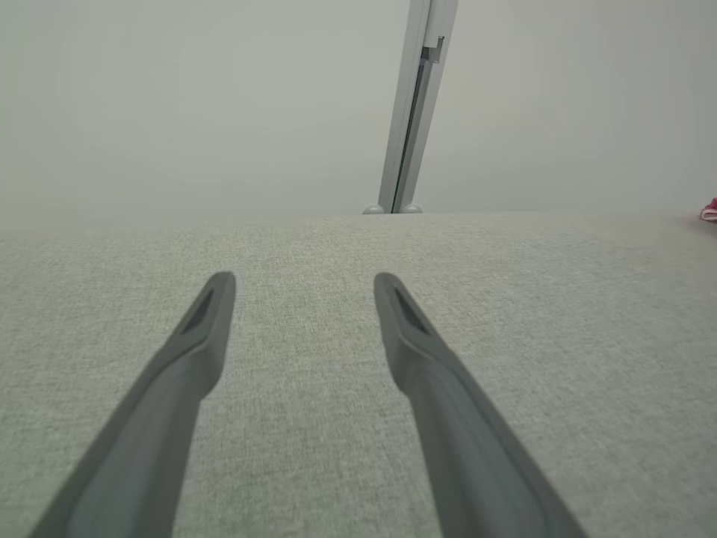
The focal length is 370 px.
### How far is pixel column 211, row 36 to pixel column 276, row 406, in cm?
About 50 cm

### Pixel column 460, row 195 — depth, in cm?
About 70 cm

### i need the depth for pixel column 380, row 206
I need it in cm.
About 67 cm

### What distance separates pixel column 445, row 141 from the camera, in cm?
About 63 cm

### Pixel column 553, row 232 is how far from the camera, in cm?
About 33 cm

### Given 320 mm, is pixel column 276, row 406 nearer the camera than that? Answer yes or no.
Yes

